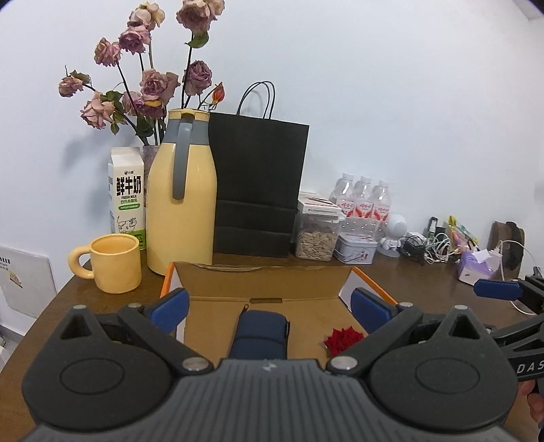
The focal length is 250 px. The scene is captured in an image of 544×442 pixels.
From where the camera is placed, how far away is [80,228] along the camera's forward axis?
0.642 metres

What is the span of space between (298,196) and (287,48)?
42.3 cm

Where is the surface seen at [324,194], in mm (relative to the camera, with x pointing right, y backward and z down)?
(158, -732, -96)

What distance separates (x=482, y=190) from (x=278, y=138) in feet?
3.131

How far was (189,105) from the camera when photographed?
0.589 meters

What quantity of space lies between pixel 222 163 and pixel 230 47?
34.0 cm

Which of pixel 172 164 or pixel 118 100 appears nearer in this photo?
pixel 172 164

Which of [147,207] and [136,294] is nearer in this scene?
[136,294]

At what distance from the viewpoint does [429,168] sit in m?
0.750

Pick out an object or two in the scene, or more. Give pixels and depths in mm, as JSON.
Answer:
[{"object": "milk carton", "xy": [126, 197], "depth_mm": 481}, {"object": "tissue pack", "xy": [476, 267], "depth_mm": 573}, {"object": "open cardboard box", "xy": [265, 282], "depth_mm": 427}, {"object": "yellow thermos jug", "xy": [182, 190], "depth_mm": 394}, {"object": "brown table", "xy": [422, 289], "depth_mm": 548}, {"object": "navy zip pouch", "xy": [260, 335], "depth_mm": 304}]

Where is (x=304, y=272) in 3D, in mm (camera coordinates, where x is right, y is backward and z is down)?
(60, -437, 80)

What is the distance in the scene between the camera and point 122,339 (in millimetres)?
80

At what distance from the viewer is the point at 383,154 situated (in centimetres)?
71.5

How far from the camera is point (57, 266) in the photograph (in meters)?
0.661

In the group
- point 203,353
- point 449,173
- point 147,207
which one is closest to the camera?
point 203,353

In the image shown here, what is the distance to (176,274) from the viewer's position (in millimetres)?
377

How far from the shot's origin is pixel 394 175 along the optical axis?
742mm

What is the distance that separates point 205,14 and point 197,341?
0.487 metres
